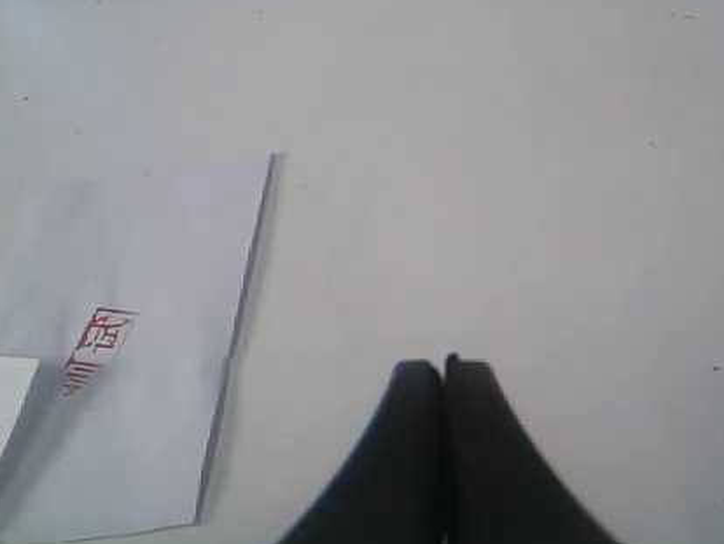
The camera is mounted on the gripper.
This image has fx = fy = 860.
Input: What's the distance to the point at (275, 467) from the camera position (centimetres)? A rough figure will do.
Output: about 27 centimeters
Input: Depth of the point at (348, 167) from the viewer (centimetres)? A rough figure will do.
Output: about 34 centimeters
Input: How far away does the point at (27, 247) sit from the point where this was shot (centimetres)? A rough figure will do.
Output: about 36 centimeters
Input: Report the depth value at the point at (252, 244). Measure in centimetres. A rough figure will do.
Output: about 33 centimeters
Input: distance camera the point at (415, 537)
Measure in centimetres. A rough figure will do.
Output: about 8 centimeters
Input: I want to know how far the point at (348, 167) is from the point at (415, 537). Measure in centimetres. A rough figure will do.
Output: about 27 centimeters
